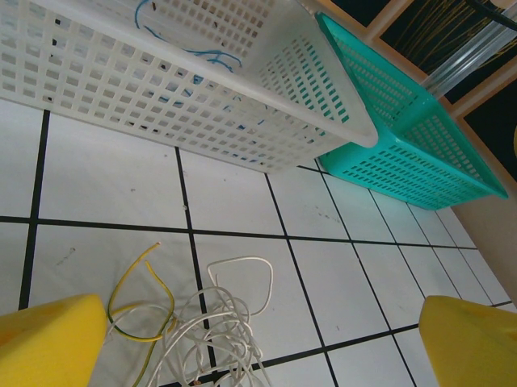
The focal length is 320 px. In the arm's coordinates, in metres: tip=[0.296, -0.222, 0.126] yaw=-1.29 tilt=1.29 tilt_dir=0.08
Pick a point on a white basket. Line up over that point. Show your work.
White basket: pixel (77, 60)
Spot straight below the gripper: below the picture
Gap right in the picture ≈ -0.093 m
Gap up in the picture ≈ 0.138 m
Picture right, in the arm's axes = (cos(yaw), sin(yaw)) = (cos(-1.29), sin(-1.29)) = (0.277, -0.961)
Picture up, in the arm's axes = (-sin(yaw), cos(yaw)) = (0.961, 0.277)
Move = gap right · picture right + gap up · picture up = -0.093 · (0.277, -0.961) + 0.138 · (0.961, 0.277) = (0.107, 0.128) m
Target = tip + move = (0.296, -0.222) + (0.107, 0.128) = (0.403, -0.094) m
Length of the move = √(0.107² + 0.128²) = 0.167 m
Lined up before the move (within 0.02 m)? 0.167 ≥ 0.02, so no
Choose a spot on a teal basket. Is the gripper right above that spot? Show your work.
Teal basket: pixel (424, 164)
Spot straight below the gripper: below the picture
Gap right in the picture ≈ 0.264 m
Gap up in the picture ≈ 0.263 m
Picture right, in the arm's axes = (cos(yaw), sin(yaw)) = (cos(-1.29), sin(-1.29)) = (0.277, -0.961)
Picture up, in the arm's axes = (-sin(yaw), cos(yaw)) = (0.961, 0.277)
Move = gap right · picture right + gap up · picture up = 0.264 · (0.277, -0.961) + 0.263 · (0.961, 0.277) = (0.326, -0.181) m
Target = tip + move = (0.296, -0.222) + (0.326, -0.181) = (0.622, -0.403) m
Length of the move = √(0.326² + (-0.181)²) = 0.373 m
Lined up (within 0.02 m)? 0.373 ≥ 0.02, so no
